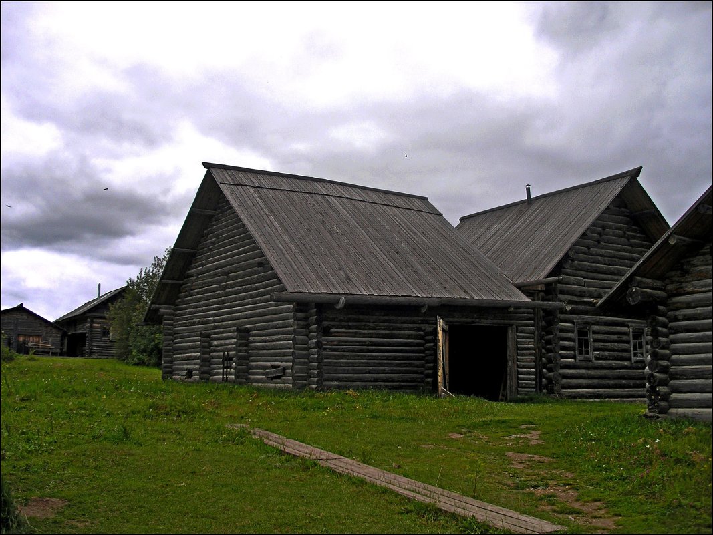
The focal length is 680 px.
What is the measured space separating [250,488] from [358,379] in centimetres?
1135

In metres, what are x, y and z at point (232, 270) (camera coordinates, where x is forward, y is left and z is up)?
(24.48, 4.48, -0.10)

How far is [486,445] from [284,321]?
30.2 ft

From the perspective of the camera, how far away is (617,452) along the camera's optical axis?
36.3 feet

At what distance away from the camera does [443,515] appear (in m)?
8.33

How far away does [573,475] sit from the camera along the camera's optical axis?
1053 cm

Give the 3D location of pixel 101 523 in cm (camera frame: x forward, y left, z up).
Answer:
(834, 313, -315)

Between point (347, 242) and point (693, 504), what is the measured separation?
1717cm

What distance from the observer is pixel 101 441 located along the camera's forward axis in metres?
12.9

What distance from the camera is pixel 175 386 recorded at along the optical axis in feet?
74.5

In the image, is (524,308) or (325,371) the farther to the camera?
(524,308)

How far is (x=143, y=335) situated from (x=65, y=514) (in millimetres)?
38728

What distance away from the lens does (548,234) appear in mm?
26828

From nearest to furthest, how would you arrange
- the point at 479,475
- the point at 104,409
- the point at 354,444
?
the point at 479,475
the point at 354,444
the point at 104,409

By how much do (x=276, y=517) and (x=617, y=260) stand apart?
68.6ft

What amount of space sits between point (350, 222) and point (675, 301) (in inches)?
612

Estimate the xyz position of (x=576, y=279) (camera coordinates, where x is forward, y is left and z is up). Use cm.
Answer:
(2481, -804, -44)

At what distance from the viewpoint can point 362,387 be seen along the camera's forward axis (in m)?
20.9

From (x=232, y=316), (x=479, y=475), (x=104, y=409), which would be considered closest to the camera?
(x=479, y=475)

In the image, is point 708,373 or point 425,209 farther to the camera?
point 425,209

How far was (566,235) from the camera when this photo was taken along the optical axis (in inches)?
1004

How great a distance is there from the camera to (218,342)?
24.8m
